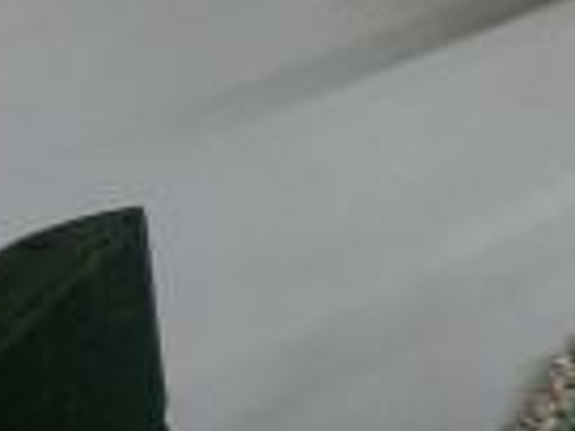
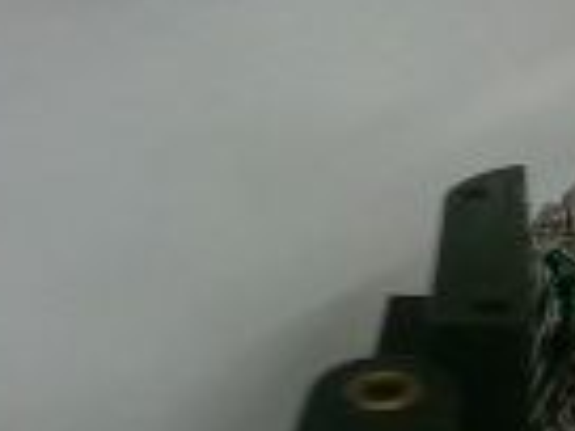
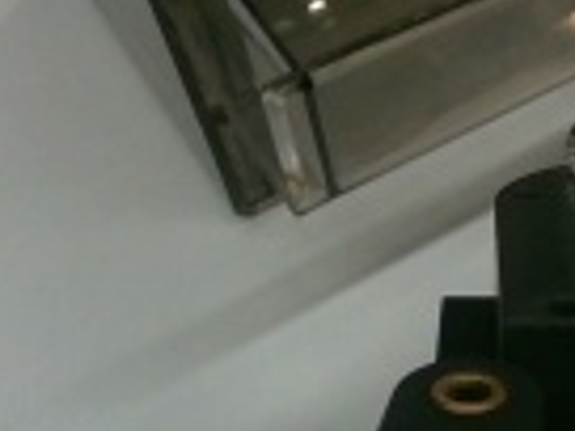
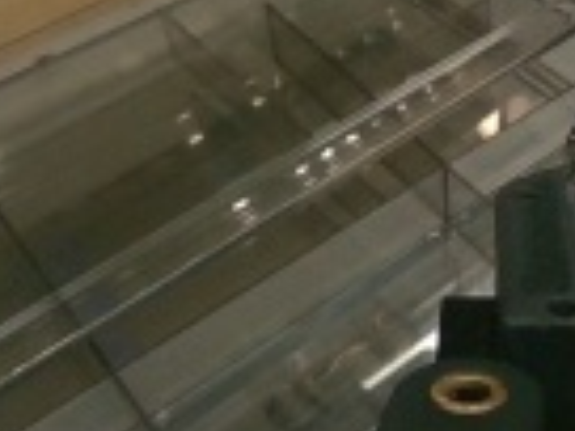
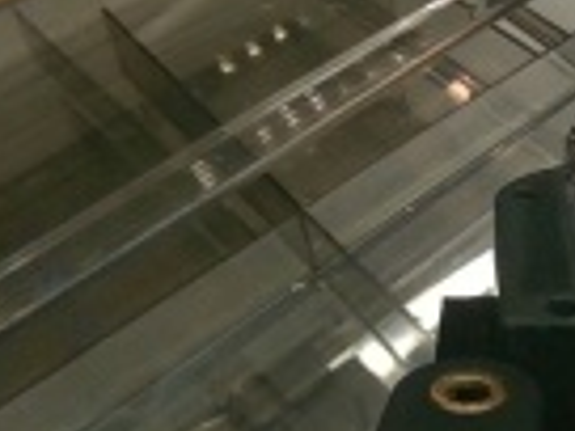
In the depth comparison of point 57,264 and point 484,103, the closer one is point 57,264.
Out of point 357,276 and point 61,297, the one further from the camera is point 357,276.
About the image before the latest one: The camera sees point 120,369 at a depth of 16.2 centimetres.
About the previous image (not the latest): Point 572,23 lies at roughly 18.4 centimetres from the camera.
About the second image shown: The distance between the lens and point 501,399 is 7.6 centimetres.
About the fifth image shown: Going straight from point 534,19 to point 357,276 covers 5.9 centimetres.
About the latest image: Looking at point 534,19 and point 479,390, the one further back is point 534,19.
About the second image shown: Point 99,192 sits 15.9 centimetres from the camera.
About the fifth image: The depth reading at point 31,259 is 14.1 centimetres.
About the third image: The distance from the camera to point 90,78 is 28.3 centimetres.
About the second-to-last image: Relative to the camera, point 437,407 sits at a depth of 7.0 centimetres.
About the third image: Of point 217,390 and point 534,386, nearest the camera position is point 534,386.
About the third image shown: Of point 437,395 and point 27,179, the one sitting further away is point 27,179.
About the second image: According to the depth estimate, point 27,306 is 15.1 centimetres from the camera.
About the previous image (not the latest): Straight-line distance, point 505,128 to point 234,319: 6.8 centimetres.
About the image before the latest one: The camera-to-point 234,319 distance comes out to 17.1 centimetres.
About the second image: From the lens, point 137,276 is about 15.0 centimetres away.
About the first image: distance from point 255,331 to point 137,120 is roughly 6.6 centimetres
